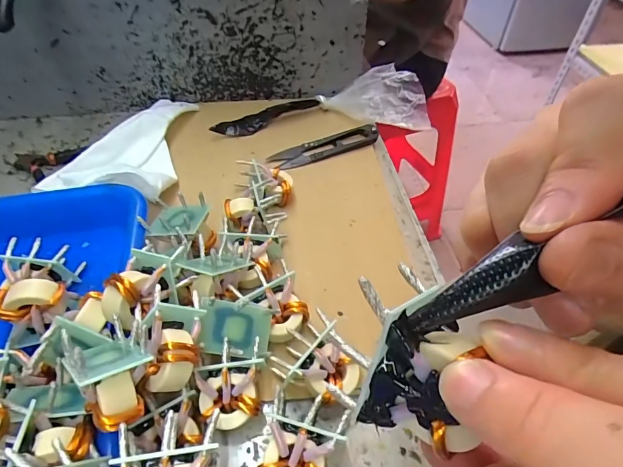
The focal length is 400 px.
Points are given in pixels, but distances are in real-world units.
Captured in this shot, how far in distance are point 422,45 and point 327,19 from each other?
449 mm

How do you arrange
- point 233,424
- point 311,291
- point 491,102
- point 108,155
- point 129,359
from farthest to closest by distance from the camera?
point 491,102, point 108,155, point 311,291, point 233,424, point 129,359

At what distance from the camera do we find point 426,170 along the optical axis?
1147 mm

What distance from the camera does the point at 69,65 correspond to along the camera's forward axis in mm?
365

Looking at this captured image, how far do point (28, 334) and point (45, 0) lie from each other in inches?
10.69

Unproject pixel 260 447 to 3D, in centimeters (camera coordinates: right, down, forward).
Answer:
(-2.5, 10.6, 19.9)

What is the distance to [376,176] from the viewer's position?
0.335 metres

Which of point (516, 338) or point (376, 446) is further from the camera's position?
point (376, 446)

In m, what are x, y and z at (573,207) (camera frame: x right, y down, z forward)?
(0.059, -0.006, 0.091)

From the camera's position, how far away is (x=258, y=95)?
1.349 ft

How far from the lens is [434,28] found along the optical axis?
739mm

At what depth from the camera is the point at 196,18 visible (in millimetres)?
348

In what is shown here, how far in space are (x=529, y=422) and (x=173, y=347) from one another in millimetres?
144

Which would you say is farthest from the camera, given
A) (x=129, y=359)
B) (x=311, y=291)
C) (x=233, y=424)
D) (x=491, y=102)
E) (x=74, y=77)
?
(x=491, y=102)

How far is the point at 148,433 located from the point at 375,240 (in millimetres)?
184

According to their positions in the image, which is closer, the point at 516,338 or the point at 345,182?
the point at 516,338

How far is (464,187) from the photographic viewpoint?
1467 millimetres

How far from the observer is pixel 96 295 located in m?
0.201

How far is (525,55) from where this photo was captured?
181.0cm

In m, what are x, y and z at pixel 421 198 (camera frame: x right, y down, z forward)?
(0.305, -0.097, 1.110)

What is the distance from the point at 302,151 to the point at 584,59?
1195mm

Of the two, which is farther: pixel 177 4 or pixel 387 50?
pixel 387 50

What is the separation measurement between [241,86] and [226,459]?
0.331 m
